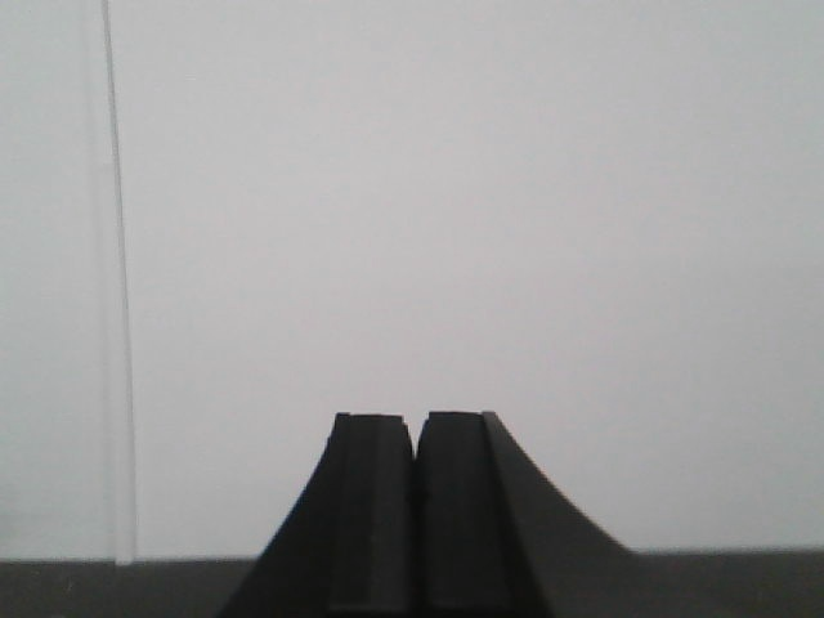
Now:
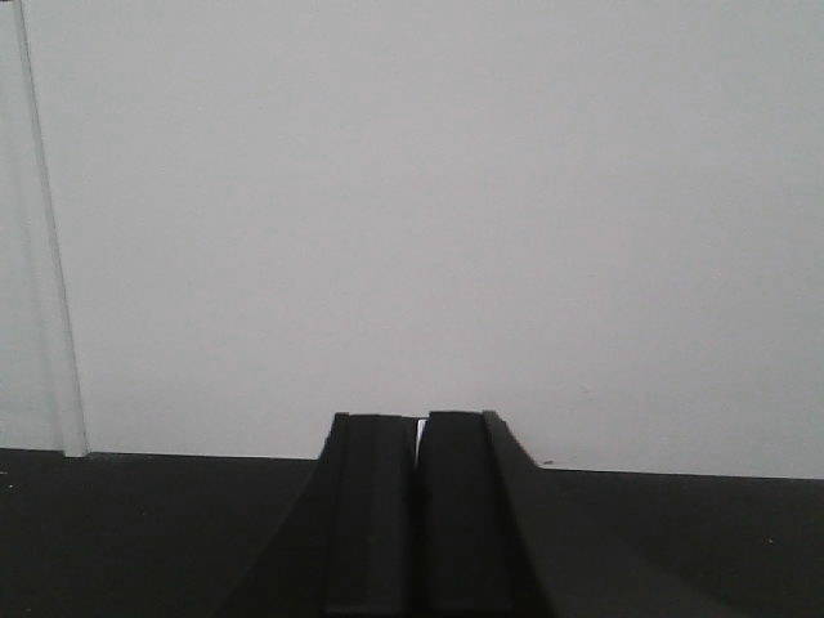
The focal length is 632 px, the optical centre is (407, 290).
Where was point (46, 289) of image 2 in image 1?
[116, 404]
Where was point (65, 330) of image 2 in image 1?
[127, 440]
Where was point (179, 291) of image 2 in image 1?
[226, 399]
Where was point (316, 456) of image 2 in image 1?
hidden
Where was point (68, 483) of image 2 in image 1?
[122, 579]
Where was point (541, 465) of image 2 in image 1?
hidden
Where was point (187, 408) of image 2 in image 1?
[228, 509]
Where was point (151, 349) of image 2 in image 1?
[200, 454]
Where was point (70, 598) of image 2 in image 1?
out of view
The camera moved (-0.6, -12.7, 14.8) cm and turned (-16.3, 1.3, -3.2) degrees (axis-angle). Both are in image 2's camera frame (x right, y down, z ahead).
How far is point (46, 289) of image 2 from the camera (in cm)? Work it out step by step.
Match in image 1: (116, 404)
Lens distortion: small
Corrected for the turn = (116, 404) rotated by (16.3, -1.3, 3.2) degrees = (100, 206)
Disparity in y = 206 - 289 = -83 px
Pixels from centre = 206 - 290 = -84 px
Depth = (focal length * move down - pixels from centre * move ahead) / disparity = (632 * (-12.7) - (-84) * 14.8) / (-83) = (-8026.4 - (-1243.2)) / (-83) = -6783.2 / (-83) = 81.7 cm
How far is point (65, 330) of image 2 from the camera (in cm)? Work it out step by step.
Match in image 1: (127, 440)
Lens distortion: small
Corrected for the turn = (127, 440) rotated by (16.3, -1.3, 3.2) degrees = (113, 242)
Disparity in y = 242 - 330 = -88 px
Pixels from centre = 242 - 290 = -48 px
Depth = (focal length * move down - pixels from centre * move ahead) / disparity = (632 * (-12.7) - (-48) * 14.8) / (-88) = (-8026.4 - (-710.4)) / (-88) = -7316 / (-88) = 83.1 cm
